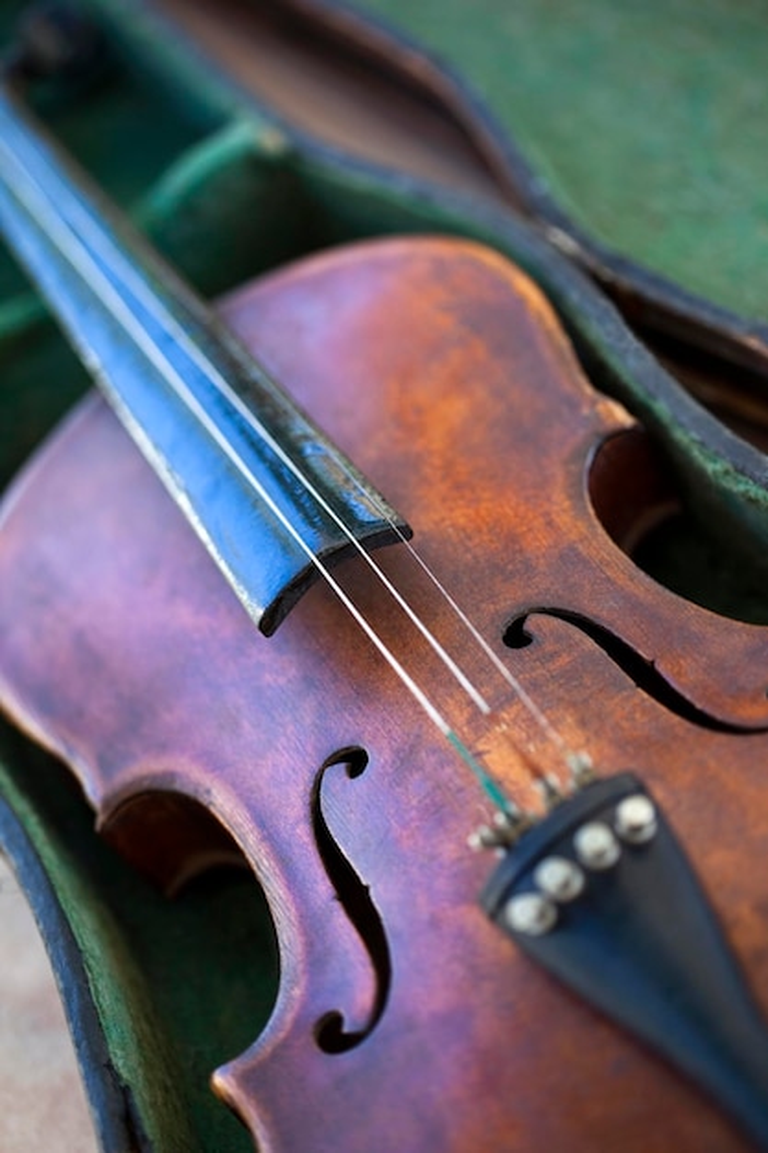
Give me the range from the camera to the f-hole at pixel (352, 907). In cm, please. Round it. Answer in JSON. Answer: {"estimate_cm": 36}
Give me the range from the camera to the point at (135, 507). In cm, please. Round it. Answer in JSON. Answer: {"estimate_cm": 46}
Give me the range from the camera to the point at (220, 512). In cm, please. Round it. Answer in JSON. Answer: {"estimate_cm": 40}
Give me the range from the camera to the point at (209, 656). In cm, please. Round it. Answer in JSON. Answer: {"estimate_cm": 42}
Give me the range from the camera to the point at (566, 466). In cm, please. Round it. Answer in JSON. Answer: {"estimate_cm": 41}
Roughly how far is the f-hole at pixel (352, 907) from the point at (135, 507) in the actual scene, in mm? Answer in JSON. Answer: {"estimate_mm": 147}
